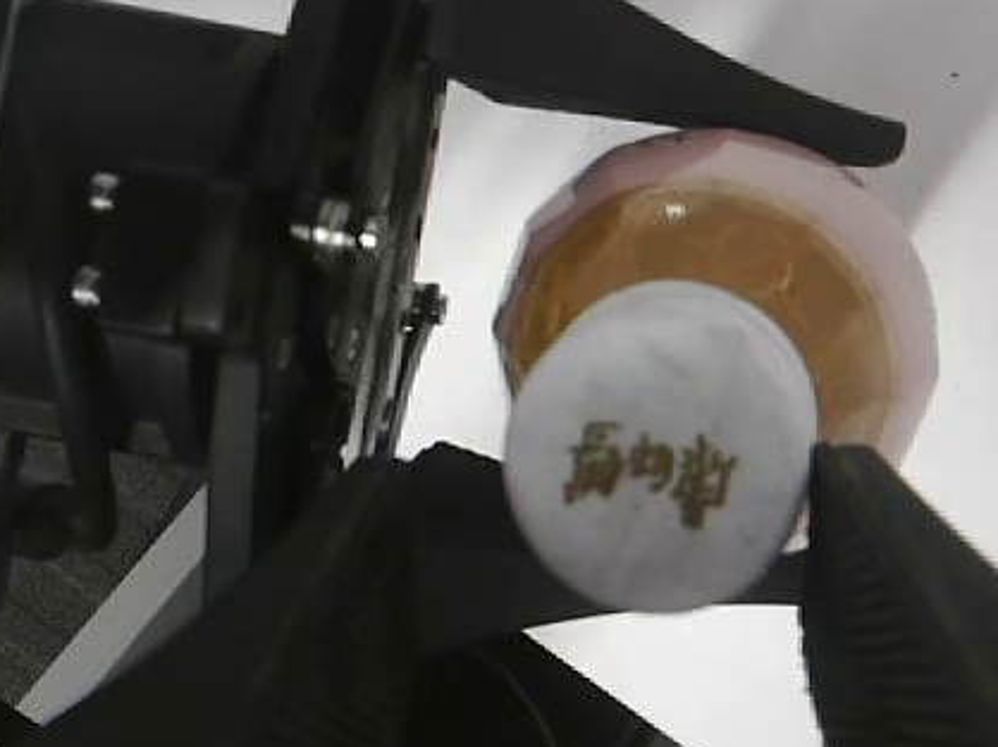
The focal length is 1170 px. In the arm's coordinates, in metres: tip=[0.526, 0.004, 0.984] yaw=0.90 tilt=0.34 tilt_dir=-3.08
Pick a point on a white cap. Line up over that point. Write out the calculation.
White cap: pixel (664, 445)
Where the gripper would land: (609, 541)
Offset right in the image: about 0.007 m
Offset up in the image: about 0.013 m
Image right, in the arm's axes = (cos(yaw), sin(yaw)) = (cos(0.90), sin(0.90)) = (0.622, 0.783)
Image up, in the arm's axes = (-sin(yaw), cos(yaw)) = (-0.783, 0.622)
Move = offset right * image right + offset up * image up = 0.007 * (0.622, 0.783) + 0.013 * (-0.783, 0.622) = (-0.006, 0.014) m
New position = tip + move = (0.526, 0.004) + (-0.006, 0.014) = (0.520, 0.018) m
Distance to move = sqrt((-0.006)^2 + 0.014^2) = 0.015 m
Lined up before the move (within 0.02 m)? 0.015 < 0.02, so yes
